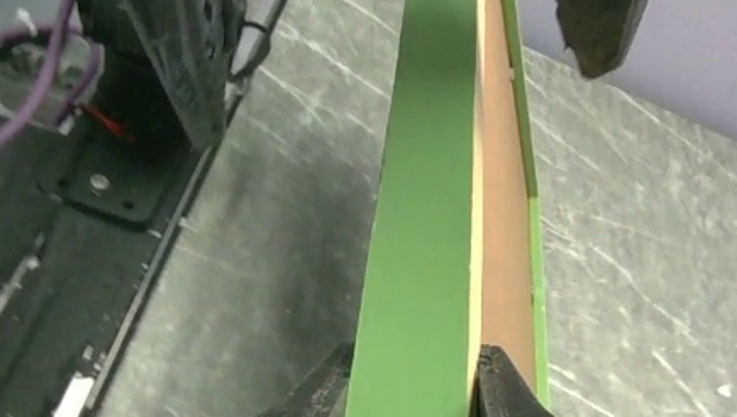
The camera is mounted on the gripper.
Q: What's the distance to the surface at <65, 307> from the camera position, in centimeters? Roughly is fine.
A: about 44 cm
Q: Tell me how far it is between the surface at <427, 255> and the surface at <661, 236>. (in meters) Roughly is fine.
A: about 0.57 m
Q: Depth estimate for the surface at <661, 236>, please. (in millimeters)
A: about 644 mm
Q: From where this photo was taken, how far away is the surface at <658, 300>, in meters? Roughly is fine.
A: about 0.59 m
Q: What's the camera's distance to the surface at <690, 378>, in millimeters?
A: about 555 mm
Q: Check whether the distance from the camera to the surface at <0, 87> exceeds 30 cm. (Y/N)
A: Y
